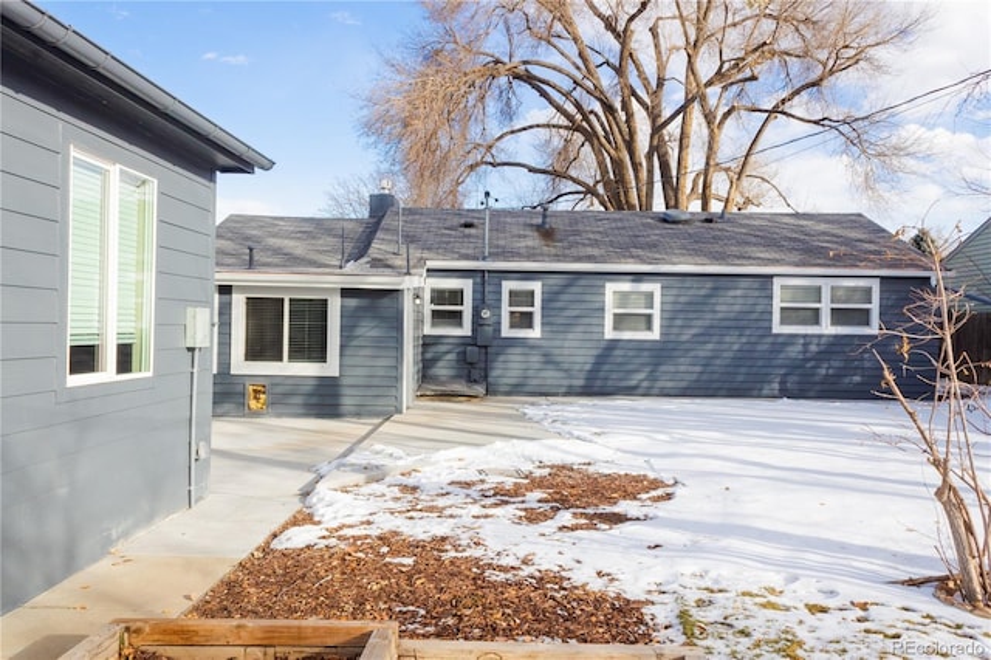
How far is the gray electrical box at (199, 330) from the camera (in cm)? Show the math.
Edges: (198, 306), (197, 349)
Actual span: about 31.4 cm
Span in the image = sqrt((198 - 197)^2 + (349 - 306)^2) = 43 px
Focal length: about 740 px
Distance = focal length * actual span / span in the image = 740 * 31.4 / 43 = 540.4 cm
